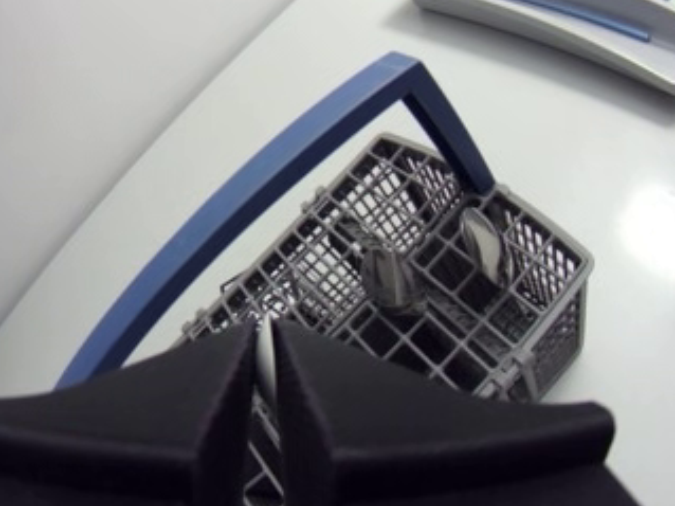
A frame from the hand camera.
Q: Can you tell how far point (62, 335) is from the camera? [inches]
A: Approx. 21.1 in
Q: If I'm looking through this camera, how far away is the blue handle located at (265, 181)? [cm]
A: Approx. 14.8 cm
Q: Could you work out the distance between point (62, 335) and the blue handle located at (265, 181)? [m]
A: Approx. 0.525 m
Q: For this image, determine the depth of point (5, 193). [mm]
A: Approx. 565 mm
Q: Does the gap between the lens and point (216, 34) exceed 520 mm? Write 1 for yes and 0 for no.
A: 1
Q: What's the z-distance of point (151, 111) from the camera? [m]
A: Approx. 0.648 m
